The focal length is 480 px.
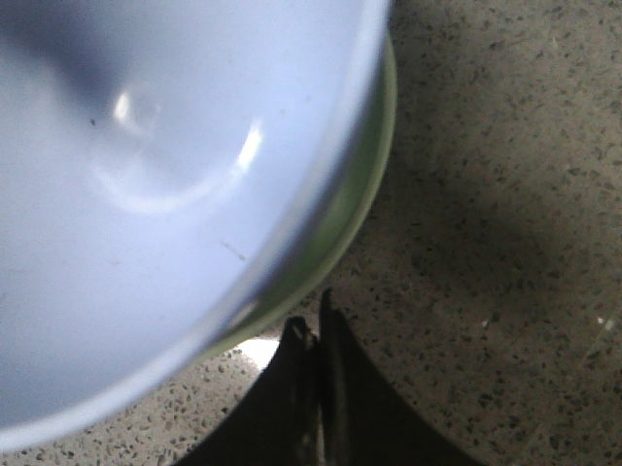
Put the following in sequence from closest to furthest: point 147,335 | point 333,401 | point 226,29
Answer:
point 333,401 → point 147,335 → point 226,29

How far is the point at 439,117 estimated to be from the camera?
0.168 metres

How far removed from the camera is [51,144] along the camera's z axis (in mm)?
156

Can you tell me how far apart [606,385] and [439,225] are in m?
0.068

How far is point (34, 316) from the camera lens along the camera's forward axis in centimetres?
12.6

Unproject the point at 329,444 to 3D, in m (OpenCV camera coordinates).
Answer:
(0.004, 0.043, 0.092)

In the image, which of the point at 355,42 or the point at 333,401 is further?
the point at 355,42

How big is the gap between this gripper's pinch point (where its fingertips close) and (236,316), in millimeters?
24

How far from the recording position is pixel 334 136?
0.133 metres

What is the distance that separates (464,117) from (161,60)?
0.103m

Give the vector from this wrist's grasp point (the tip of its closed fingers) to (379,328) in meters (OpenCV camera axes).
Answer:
(0.021, 0.003, 0.041)

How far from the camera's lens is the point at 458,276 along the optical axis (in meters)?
0.157

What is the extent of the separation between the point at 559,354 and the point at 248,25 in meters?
0.137

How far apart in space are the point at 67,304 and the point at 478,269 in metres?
0.123

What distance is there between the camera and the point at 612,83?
0.161 m

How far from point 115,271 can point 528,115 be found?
0.142 metres

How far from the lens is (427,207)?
16.3 cm

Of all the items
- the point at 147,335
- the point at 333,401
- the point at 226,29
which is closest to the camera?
the point at 333,401

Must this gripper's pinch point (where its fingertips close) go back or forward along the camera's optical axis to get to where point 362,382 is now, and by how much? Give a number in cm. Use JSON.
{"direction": "back", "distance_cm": 3.4}

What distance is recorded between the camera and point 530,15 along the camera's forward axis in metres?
0.169

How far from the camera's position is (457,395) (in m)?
0.150

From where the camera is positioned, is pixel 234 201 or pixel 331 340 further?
pixel 234 201

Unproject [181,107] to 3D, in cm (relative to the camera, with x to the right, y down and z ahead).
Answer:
(-4.3, -3.8, 16.1)

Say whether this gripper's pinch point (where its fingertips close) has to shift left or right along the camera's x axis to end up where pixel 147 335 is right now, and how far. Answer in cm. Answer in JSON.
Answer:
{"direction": "left", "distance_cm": 4.2}

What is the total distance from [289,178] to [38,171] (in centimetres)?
8.1

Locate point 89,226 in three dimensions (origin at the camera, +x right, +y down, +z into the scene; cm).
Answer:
(-6.9, 0.2, 15.3)

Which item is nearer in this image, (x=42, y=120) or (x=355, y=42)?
(x=355, y=42)
